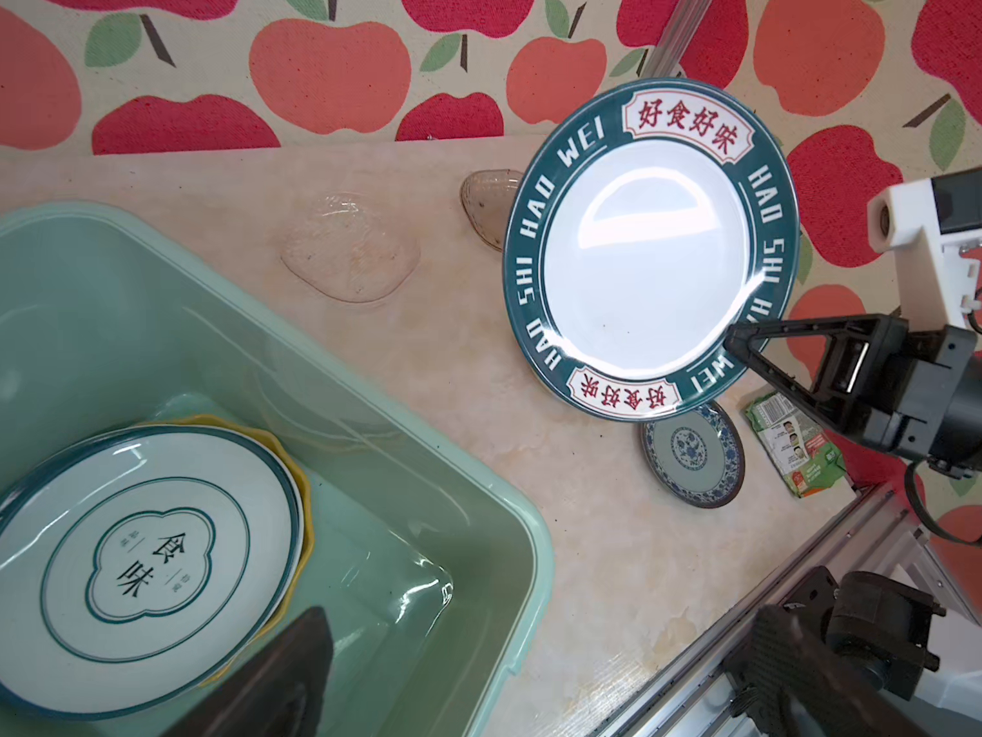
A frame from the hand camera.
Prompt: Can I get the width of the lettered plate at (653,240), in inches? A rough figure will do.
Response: Best guess: 7 inches.

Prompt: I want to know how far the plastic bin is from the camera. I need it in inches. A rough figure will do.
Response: Its depth is about 12 inches.

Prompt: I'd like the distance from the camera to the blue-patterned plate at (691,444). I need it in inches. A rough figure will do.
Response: Approximately 22 inches.

